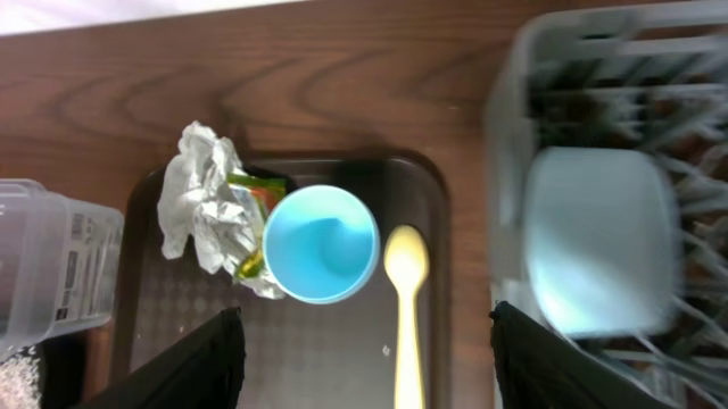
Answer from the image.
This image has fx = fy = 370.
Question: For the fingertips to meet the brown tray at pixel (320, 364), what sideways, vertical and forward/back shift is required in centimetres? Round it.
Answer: left 3 cm, down 18 cm, forward 15 cm

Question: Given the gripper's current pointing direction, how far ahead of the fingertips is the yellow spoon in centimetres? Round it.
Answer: 19 cm

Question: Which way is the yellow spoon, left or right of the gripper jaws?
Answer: right

